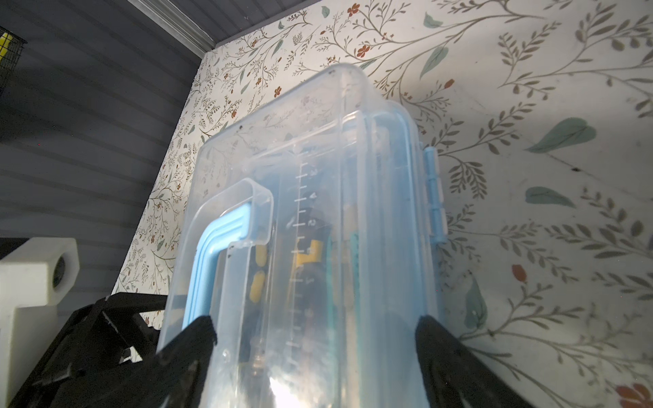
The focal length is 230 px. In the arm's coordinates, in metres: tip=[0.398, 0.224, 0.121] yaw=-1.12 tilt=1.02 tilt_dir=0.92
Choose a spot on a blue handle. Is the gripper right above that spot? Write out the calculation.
Blue handle: pixel (228, 230)
Going straight down, the gripper lands at: (397, 315)
Error right in the image ≈ -0.066 m
Error up in the image ≈ 0.051 m
Image right, in the arm's axes = (cos(yaw), sin(yaw)) = (cos(-1.12), sin(-1.12)) = (0.436, -0.900)
Image up, in the arm's axes = (-sin(yaw), cos(yaw)) = (0.900, 0.436)
Move = error right × image right + error up × image up = -0.066 × (0.436, -0.900) + 0.051 × (0.900, 0.436) = (0.017, 0.082) m
Goal = tip + move = (0.398, 0.224) + (0.017, 0.082) = (0.415, 0.306) m
Length of the move = √(0.017² + 0.082²) = 0.084 m
Lined up (within 0.02 m)? 0.084 ≥ 0.02, so no
